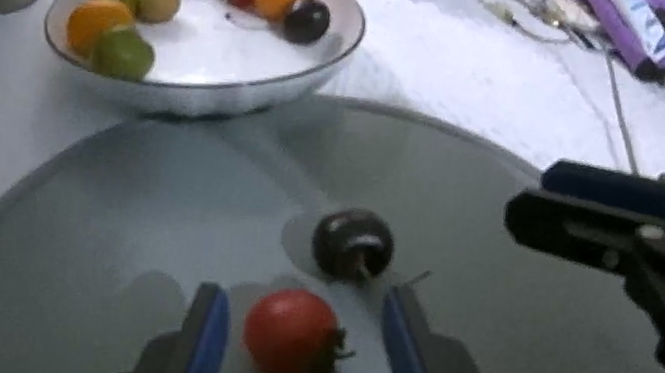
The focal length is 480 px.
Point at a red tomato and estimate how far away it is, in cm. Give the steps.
Location: (291, 334)
Edges: (250, 357), (337, 316)
Span in the image = √((337 − 250)² + (357 − 316)²) = 96 px
Physical span ≈ 2.8 cm
Distance from the camera = focal length × physical span ÷ span in the image = 480 × 2.8 ÷ 96 = 14.0 cm
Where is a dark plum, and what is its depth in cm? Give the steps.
Location: (352, 242)
Edges: (311, 245), (394, 245)
Span in the image = 394 − 311 = 83 px
Physical span ≈ 2.8 cm
Distance from the camera = focal length × physical span ÷ span in the image = 480 × 2.8 ÷ 83 = 16.2 cm
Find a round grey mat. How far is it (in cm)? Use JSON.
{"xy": [88, 286], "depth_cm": 15.1}
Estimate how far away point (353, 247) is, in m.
0.15
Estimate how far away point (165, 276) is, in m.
0.16
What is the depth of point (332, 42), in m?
0.26
